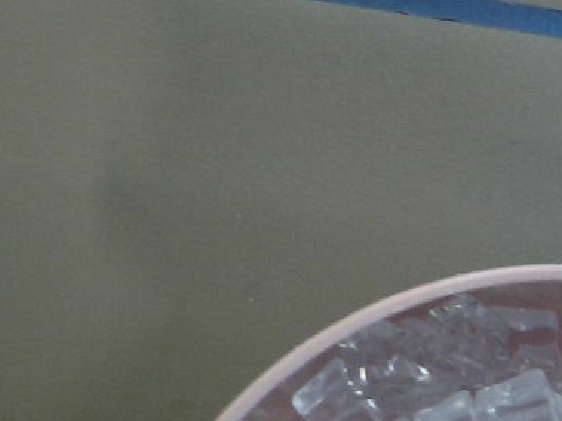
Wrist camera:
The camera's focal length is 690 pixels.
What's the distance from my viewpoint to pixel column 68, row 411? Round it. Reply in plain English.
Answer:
10 in from the camera.
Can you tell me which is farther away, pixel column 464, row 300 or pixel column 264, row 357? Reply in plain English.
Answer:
Probably pixel column 264, row 357.
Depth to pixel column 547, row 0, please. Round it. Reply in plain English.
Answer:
Pixel column 547, row 0 sits about 10 in away.
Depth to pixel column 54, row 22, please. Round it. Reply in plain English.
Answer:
Estimated at 10 in.
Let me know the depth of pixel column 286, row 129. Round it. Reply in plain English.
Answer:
10 in.
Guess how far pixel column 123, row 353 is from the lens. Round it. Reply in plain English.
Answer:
Around 10 in.
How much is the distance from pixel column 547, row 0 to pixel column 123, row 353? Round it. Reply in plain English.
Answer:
Roughly 8 in in a straight line.
